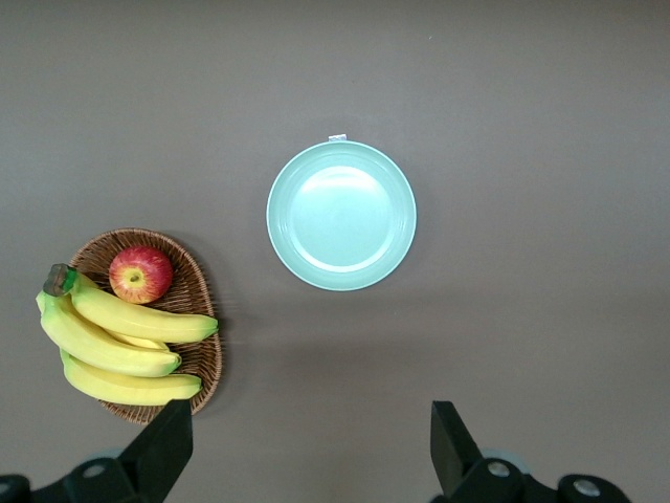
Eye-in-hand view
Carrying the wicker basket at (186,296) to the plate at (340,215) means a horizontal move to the right in the frame.
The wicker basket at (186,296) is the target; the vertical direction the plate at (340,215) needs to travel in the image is down.
